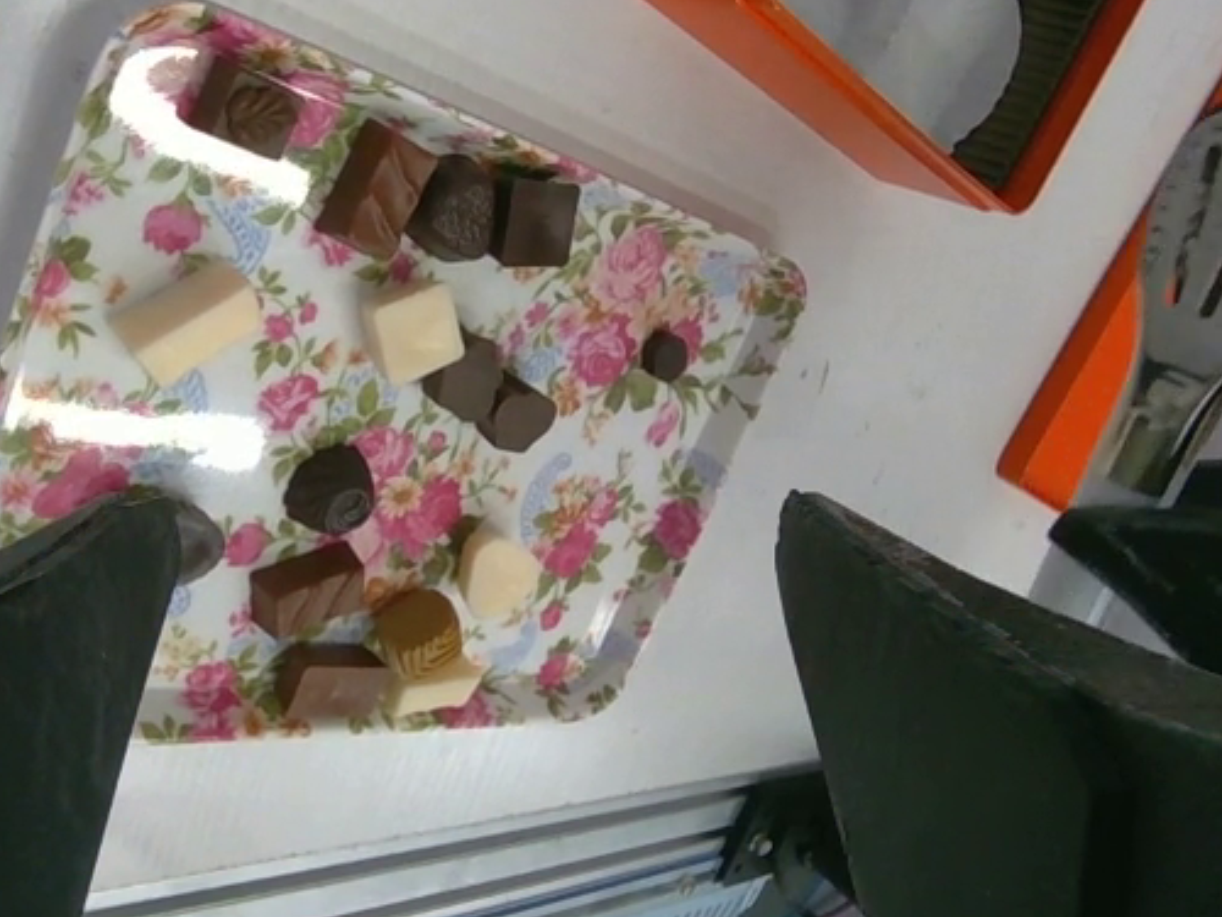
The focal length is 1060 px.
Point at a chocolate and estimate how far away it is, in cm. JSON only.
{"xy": [387, 172], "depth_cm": 30.1}
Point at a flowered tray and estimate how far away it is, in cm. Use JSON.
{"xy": [169, 201], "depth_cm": 28.1}
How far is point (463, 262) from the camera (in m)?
0.342
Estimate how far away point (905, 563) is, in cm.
11.0
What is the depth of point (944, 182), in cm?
39.4
